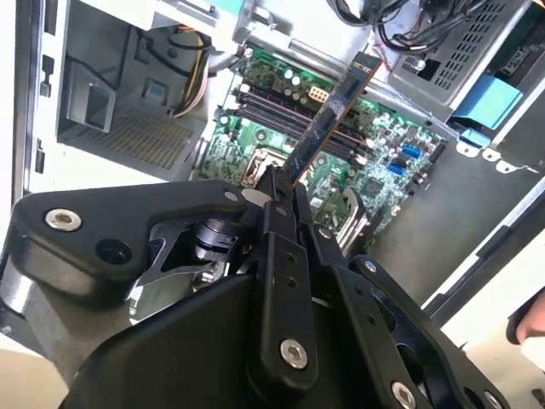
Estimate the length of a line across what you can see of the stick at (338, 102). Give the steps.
Real size ≈ 6.1 cm
Endpoints: (289, 175), (370, 56)
Apparent size = √((370 - 289)² + (175 - 56)²) = 144 px
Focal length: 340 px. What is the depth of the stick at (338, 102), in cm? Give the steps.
Distance from the camera = focal length × real size / apparent size = 340 × 6.1 / 144 = 14.4 cm
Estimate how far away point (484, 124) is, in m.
0.22
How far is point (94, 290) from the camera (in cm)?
6.4
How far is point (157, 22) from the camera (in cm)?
19.9
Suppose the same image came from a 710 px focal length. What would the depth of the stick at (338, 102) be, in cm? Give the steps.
Distance from the camera = focal length × real size / apparent size = 710 × 6.1 / 144 = 30.1 cm
